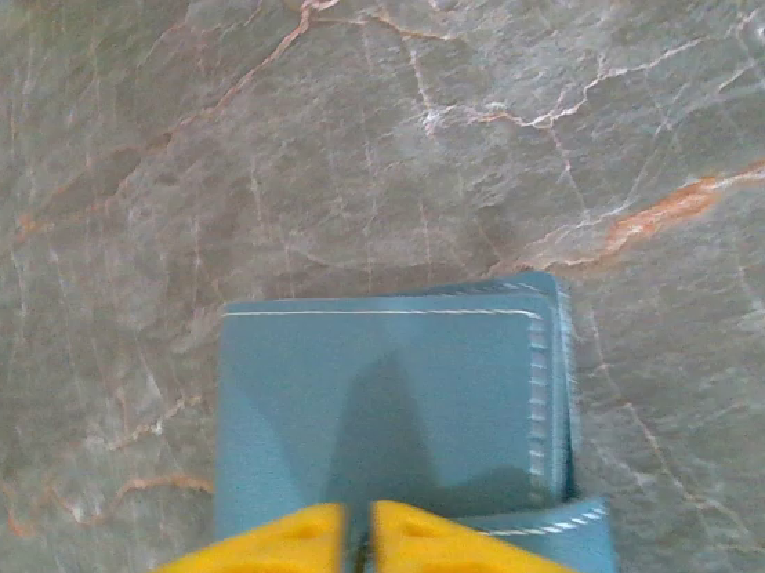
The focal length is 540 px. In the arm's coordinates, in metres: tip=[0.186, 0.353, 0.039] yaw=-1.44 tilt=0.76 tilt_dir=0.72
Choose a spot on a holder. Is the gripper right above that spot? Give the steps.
Holder: pixel (384, 401)
Where the gripper would land: (372, 526)
Offset right in the picture ≈ 0.002 m
Offset up in the picture ≈ 0.023 m
Picture right, in the arm's axes = (cos(yaw), sin(yaw)) = (cos(-1.44), sin(-1.44)) = (0.130, -0.991)
Picture up, in the arm's axes = (-sin(yaw), cos(yaw)) = (0.991, 0.130)
Move = offset right · picture right + offset up · picture up = 0.002 · (0.130, -0.991) + 0.023 · (0.991, 0.130) = (0.023, 0.001) m
New position = tip + move = (0.186, 0.353) + (0.023, 0.001) = (0.209, 0.354) m
Distance to move = √(0.023² + 0.001²) = 0.023 m
Lined up (within 0.02 m)? 0.023 ≥ 0.02, so no
